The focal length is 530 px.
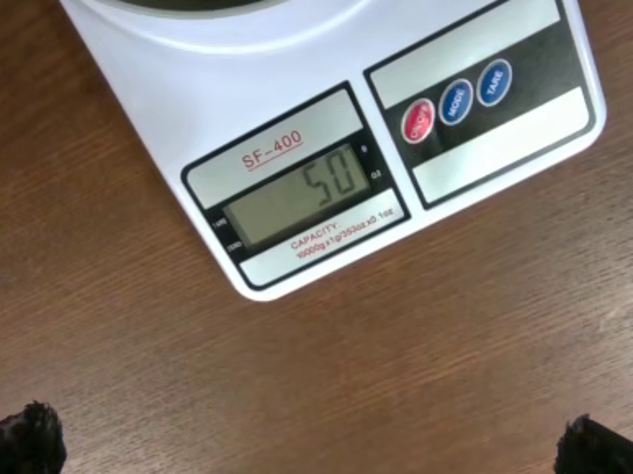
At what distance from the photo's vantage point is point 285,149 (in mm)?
191

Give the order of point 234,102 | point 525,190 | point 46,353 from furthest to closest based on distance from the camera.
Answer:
point 46,353
point 525,190
point 234,102

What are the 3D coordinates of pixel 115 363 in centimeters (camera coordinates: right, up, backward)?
(-9.0, -5.7, -23.5)

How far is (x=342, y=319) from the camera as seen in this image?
22.8 cm

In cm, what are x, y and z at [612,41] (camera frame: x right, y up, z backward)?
(11.1, 7.3, -19.9)

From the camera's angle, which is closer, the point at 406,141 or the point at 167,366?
the point at 406,141

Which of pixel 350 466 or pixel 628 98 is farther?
pixel 350 466

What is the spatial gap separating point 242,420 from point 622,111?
0.672 feet

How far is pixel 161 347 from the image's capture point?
233 millimetres

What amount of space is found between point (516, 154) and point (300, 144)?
0.079 m

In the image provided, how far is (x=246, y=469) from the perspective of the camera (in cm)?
24.7

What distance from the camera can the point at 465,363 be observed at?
232 mm

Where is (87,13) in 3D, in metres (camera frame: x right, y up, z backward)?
(-0.076, 0.074, -0.179)

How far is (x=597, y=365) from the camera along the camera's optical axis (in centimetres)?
23.0

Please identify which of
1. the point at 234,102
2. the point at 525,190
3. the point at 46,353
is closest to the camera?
the point at 234,102

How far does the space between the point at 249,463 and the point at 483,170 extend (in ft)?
0.552

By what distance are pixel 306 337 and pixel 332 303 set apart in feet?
0.064

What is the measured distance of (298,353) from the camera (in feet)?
0.762

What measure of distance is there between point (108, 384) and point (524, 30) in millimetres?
221

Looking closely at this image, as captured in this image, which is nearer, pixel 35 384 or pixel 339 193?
pixel 339 193

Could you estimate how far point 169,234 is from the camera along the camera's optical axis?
22.1cm

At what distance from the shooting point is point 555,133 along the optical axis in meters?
0.192

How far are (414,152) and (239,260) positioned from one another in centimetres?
7.7
